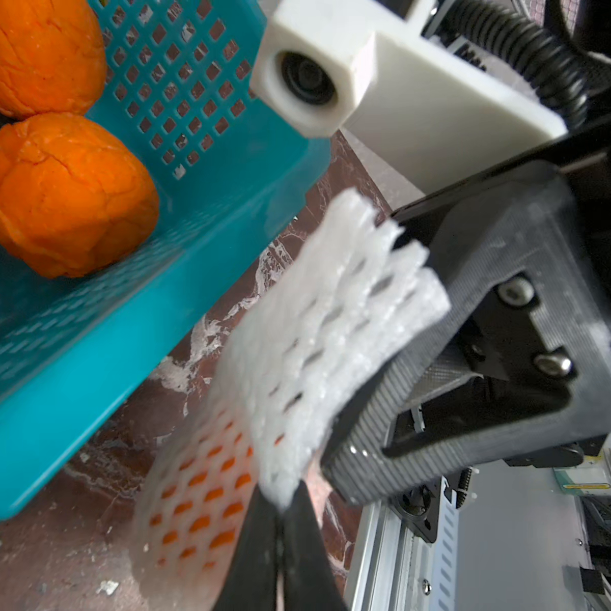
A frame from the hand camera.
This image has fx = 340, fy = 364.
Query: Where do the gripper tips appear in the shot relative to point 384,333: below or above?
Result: Below
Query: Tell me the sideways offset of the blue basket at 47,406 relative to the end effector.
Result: 4.7 cm left
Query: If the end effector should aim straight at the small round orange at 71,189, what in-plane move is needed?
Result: 7.8 cm left and 6.6 cm up
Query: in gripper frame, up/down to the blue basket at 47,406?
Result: 4.0 cm up
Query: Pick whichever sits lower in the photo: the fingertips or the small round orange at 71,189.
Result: The fingertips
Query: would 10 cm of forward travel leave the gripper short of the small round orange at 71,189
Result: No
